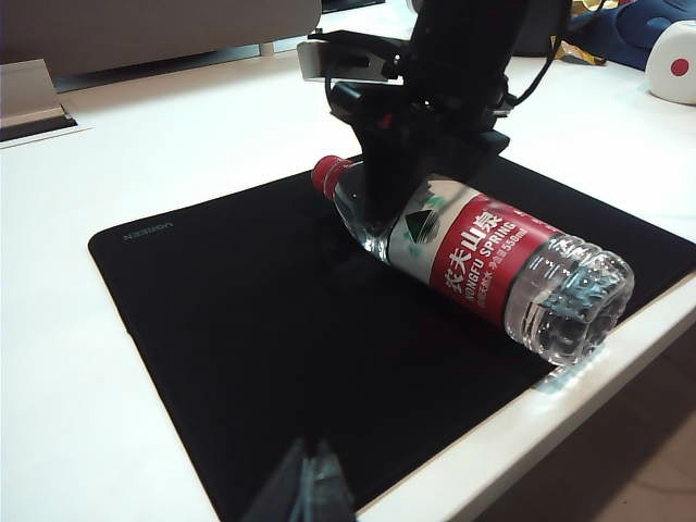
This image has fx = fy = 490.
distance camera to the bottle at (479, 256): 257 millimetres
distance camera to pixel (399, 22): 977 millimetres
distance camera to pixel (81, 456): 229 millimetres
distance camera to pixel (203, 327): 291 millimetres
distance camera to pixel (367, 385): 257 millimetres
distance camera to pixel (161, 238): 367 millimetres
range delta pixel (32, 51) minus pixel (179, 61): -164 millimetres
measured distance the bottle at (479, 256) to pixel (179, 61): 679 millimetres
